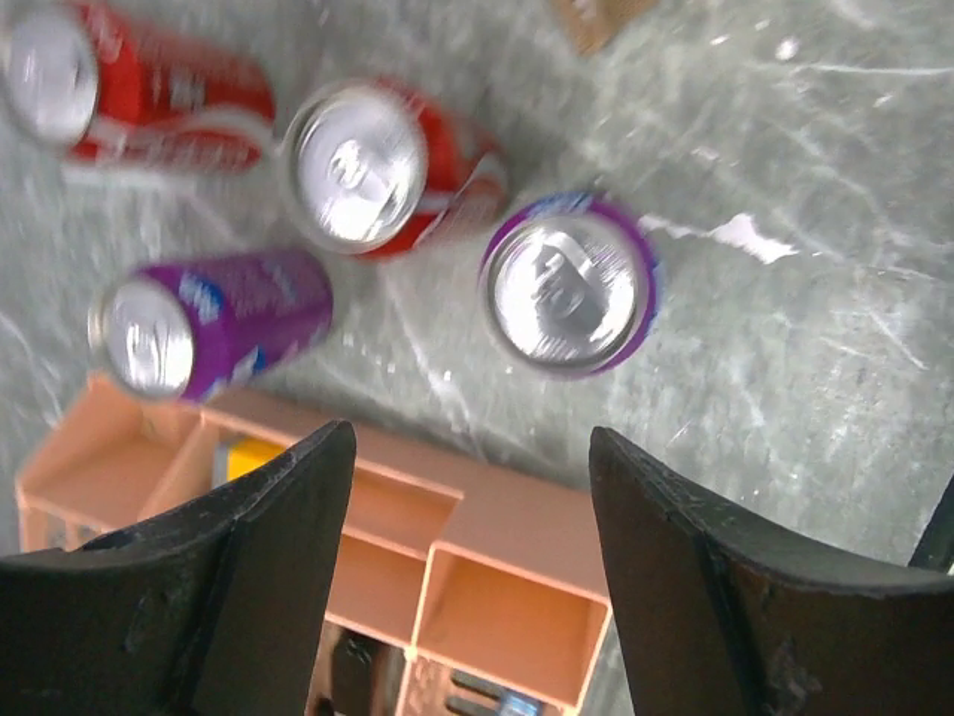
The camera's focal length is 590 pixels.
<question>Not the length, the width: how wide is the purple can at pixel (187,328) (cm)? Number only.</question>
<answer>5.9</answer>
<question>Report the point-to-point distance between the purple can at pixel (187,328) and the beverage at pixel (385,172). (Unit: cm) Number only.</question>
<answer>10.8</answer>
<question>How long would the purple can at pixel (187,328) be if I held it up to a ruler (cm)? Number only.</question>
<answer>11.8</answer>
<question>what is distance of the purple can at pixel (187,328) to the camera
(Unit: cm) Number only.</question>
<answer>23.8</answer>
